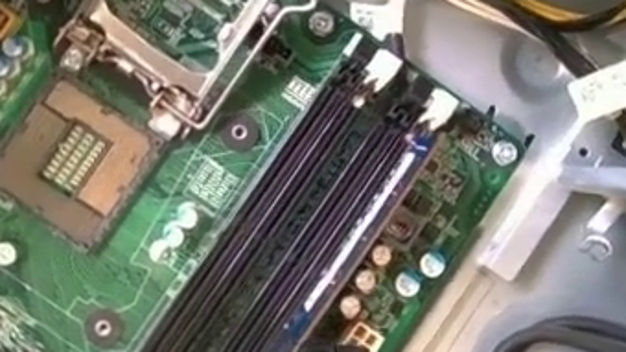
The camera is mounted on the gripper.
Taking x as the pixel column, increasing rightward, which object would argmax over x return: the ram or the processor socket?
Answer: The ram.
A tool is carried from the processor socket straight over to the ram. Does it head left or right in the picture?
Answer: Right.
